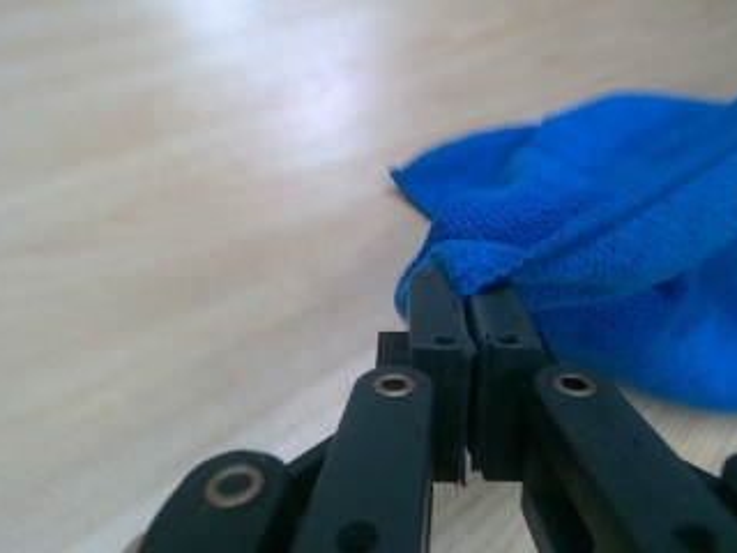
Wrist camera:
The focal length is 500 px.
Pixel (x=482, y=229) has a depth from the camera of 0.129 meters.
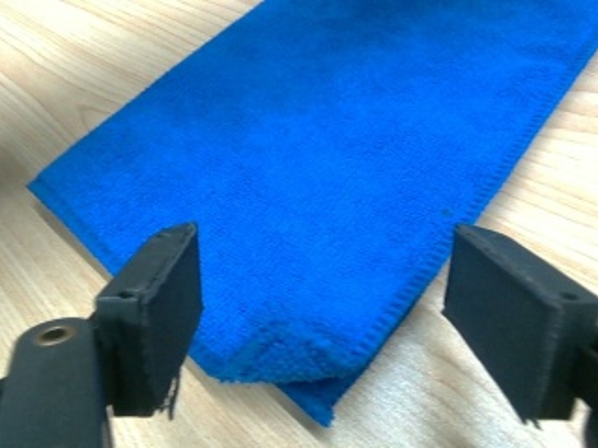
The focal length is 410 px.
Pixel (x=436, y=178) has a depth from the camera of 0.143 meters.
